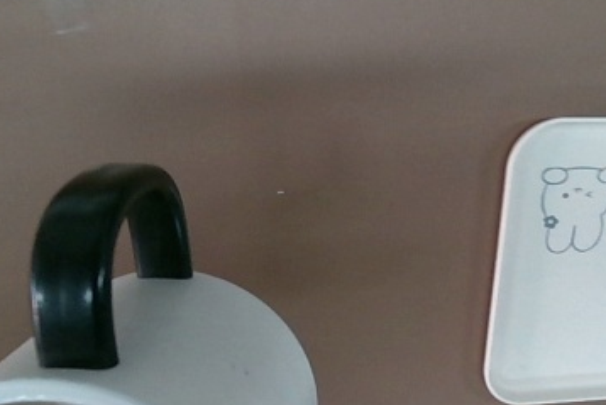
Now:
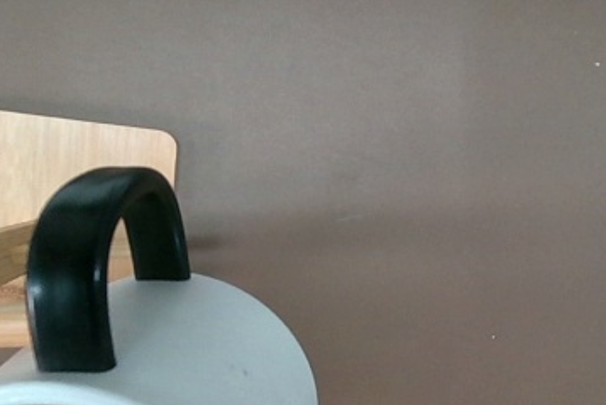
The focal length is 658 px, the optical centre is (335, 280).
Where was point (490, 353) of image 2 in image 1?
[277, 211]
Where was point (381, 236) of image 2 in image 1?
[120, 55]
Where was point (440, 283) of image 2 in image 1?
[206, 121]
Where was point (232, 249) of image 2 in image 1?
out of view
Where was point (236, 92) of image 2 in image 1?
out of view
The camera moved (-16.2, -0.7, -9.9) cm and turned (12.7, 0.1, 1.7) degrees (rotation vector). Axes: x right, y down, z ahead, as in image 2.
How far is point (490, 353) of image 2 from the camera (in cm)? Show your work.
In image 1: (277, 211)
Lens distortion: small
With the camera's turn undone = (277, 211) rotated by (-12.7, -0.1, -1.7) degrees = (276, 359)
Disparity in x = 276 - 490 = -214 px
Pixels from centre = 276 - 335 = -59 px
Depth = (focal length · move right - pixels from centre · move ahead) / disparity = (658 · (-16.2) - (-59) · (-9.9)) / (-214) = (-10659.6 - 584.1) / (-214) = -11243.7 / (-214) = 52.5 cm
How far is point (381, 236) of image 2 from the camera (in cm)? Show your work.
In image 1: (120, 55)
Lens distortion: small
With the camera's turn undone = (120, 55) rotated by (-12.7, -0.1, -1.7) degrees = (125, 215)
Disparity in x = 125 - 381 = -256 px
Pixels from centre = 125 - 335 = -210 px
Depth = (focal length · move right - pixels from centre · move ahead) / disparity = (658 · (-16.2) - (-210) · (-9.9)) / (-256) = (-10659.6 - 2079) / (-256) = -12738.6 / (-256) = 49.8 cm
